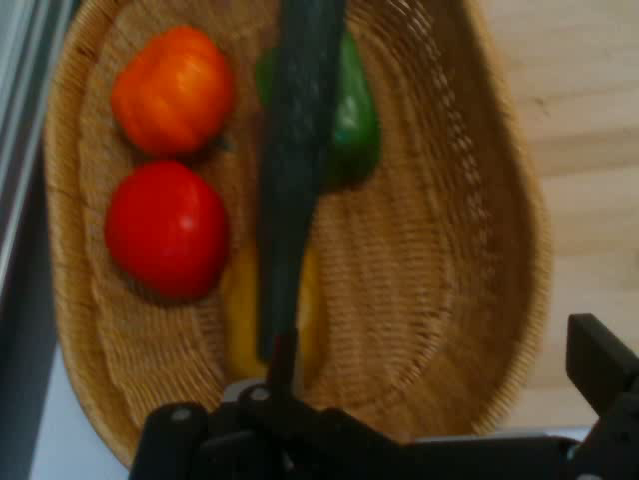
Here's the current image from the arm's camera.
Carrying the orange tomato at 172,95 to the green pepper means a horizontal move to the right in the frame.
In this photo, the way the orange tomato at 172,95 must go, left or right, to reach the basket at 433,250 is right.
For the basket at 433,250 to get to the red tomato at 167,225, it must be dragged across the image to the left.
Toward the green pepper, the basket at 433,250 must move in the image in this vertical direction: up.
